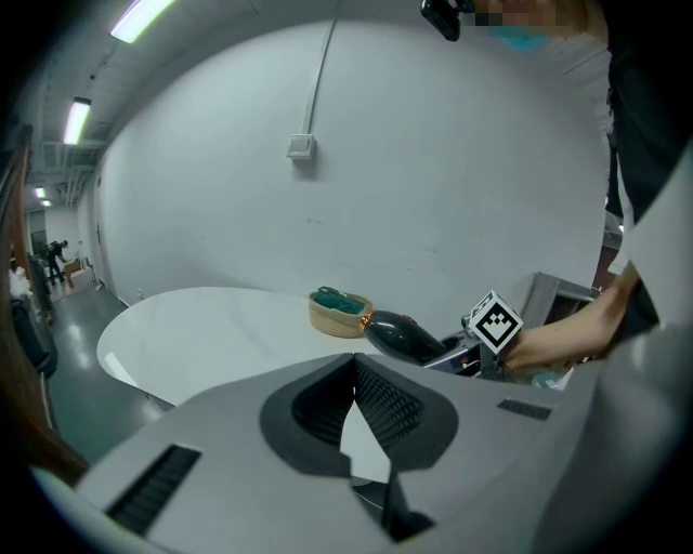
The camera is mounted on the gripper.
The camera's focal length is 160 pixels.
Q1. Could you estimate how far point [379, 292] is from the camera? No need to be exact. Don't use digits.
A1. Twenty-five inches

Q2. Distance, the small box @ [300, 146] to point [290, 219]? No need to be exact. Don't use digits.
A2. Eleven inches

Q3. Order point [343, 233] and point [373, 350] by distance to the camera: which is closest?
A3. Point [373, 350]

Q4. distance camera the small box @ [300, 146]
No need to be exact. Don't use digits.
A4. Nineteen inches

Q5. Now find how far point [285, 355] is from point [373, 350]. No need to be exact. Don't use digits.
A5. Ten inches

